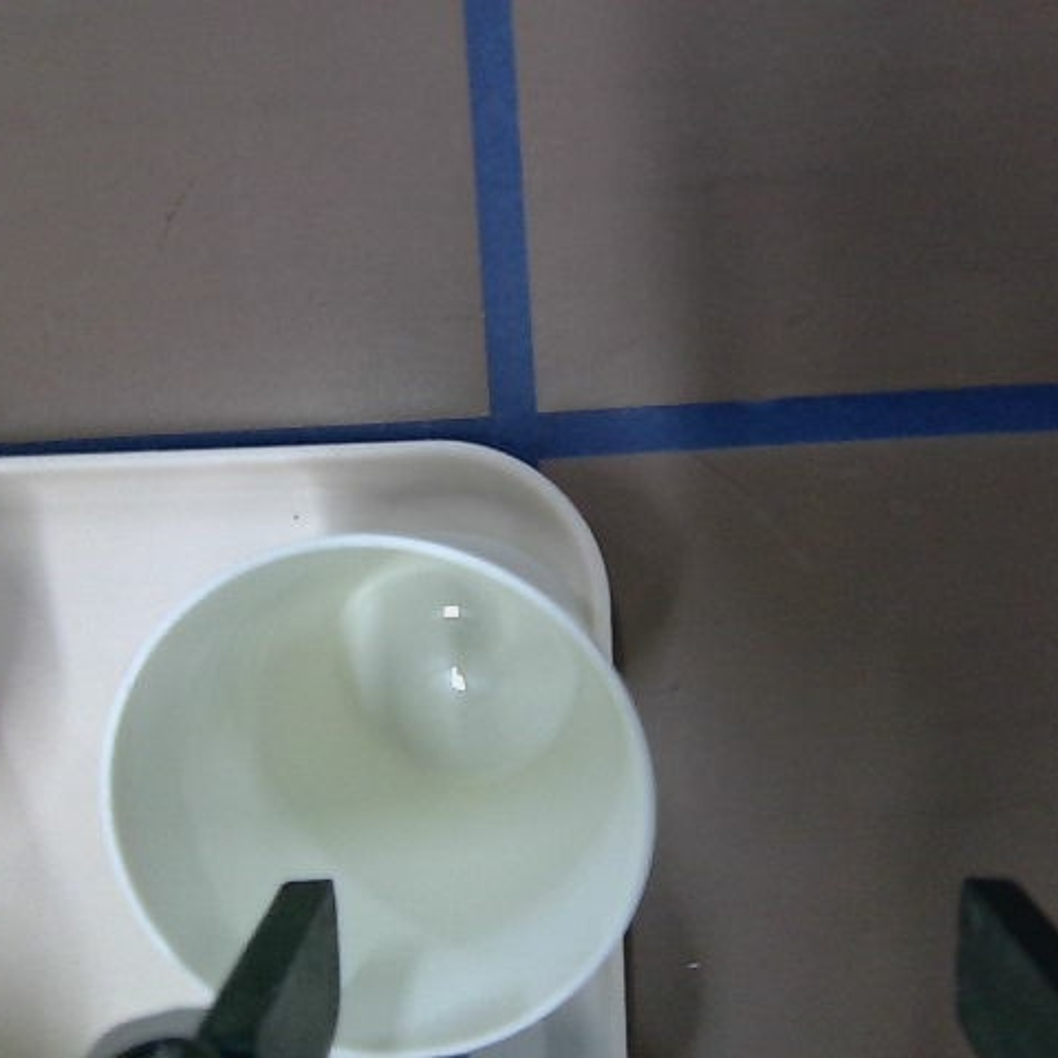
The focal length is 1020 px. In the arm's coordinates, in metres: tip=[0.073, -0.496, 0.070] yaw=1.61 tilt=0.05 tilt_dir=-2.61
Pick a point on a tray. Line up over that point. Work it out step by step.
Tray: pixel (40, 563)
Spot straight below the gripper: (643, 767)
Error right in the image ≈ -0.131 m
Error up in the image ≈ 0.048 m
Image right, in the arm's axes = (cos(yaw), sin(yaw)) = (cos(1.61), sin(1.61)) = (-0.039, 0.999)
Image up, in the arm's axes = (-sin(yaw), cos(yaw)) = (-0.999, -0.039)
Move = error right × image right + error up × image up = -0.131 × (-0.039, 0.999) + 0.048 × (-0.999, -0.039) = (-0.043, -0.133) m
Goal = tip + move = (0.073, -0.496) + (-0.043, -0.133) = (0.030, -0.629) m
Length of the move = √((-0.043)² + (-0.133)²) = 0.140 m
Already lined up (within 0.02 m)? 0.140 ≥ 0.02, so no
